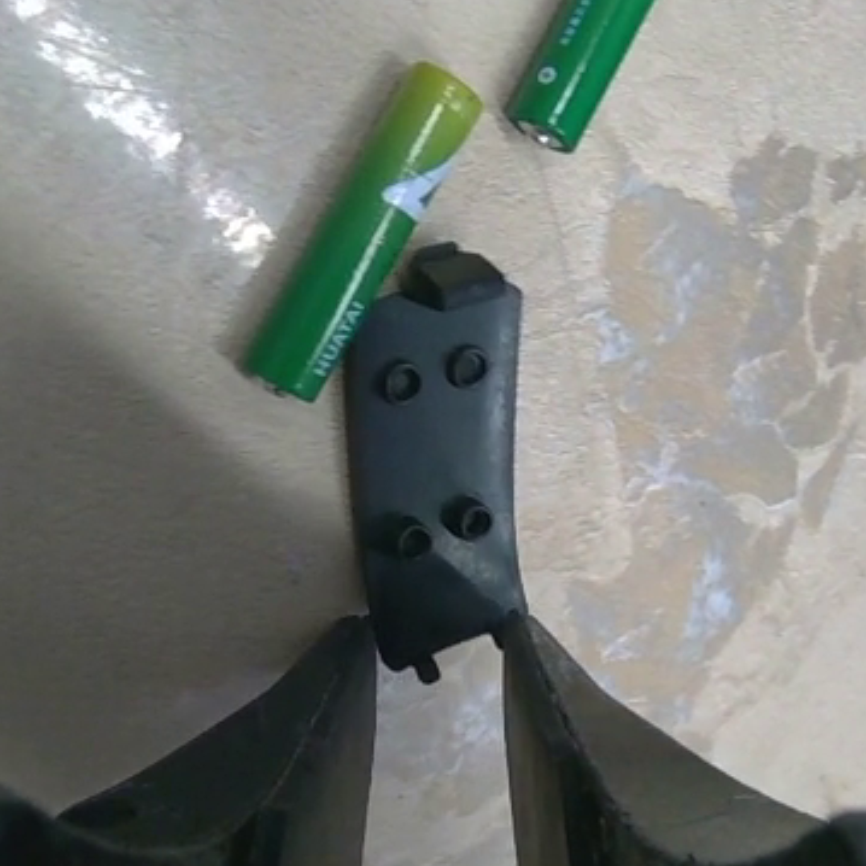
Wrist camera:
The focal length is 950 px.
hand lined up w/ the green battery at pixel (408, 155) to within 3.8 centimetres? Return a boolean.
Answer: false
Along the approach direction, how far must the gripper still advance to reach the green battery at pixel (408, 155), in cm?
Answer: 2.4 centimetres
